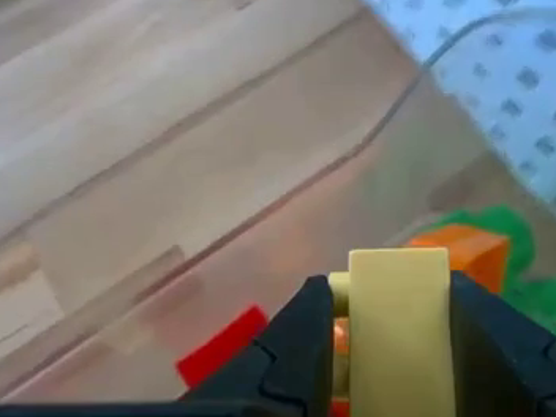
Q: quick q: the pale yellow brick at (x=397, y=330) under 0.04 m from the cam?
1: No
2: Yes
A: 1: No
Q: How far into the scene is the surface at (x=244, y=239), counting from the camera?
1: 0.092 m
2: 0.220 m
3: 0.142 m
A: 2: 0.220 m
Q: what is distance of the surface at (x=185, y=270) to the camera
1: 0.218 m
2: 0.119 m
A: 1: 0.218 m
